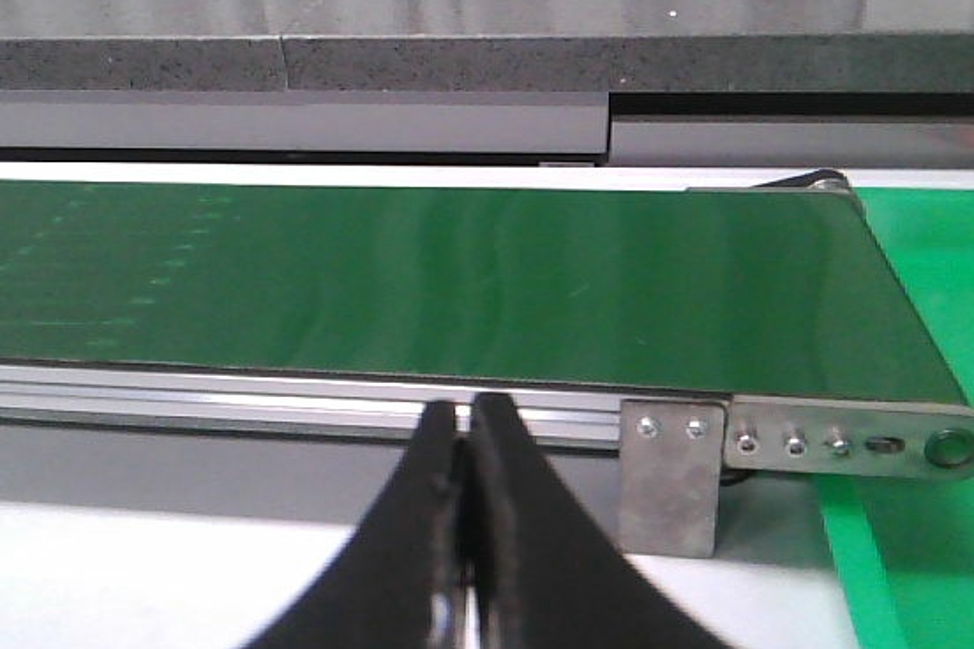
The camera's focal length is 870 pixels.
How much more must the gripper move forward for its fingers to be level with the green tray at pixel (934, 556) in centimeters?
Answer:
15.2 centimetres
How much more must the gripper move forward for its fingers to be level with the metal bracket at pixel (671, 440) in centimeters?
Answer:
15.2 centimetres
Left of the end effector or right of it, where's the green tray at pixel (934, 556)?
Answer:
Right
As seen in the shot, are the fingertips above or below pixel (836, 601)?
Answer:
Above
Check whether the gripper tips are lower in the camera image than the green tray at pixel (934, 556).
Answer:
No
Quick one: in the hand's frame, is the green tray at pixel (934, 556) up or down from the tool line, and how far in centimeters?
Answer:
Down by 14.6 centimetres
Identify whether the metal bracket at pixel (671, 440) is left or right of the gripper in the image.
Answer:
Right
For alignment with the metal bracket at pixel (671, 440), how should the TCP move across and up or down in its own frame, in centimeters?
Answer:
Right by 6.7 centimetres, down by 10.0 centimetres
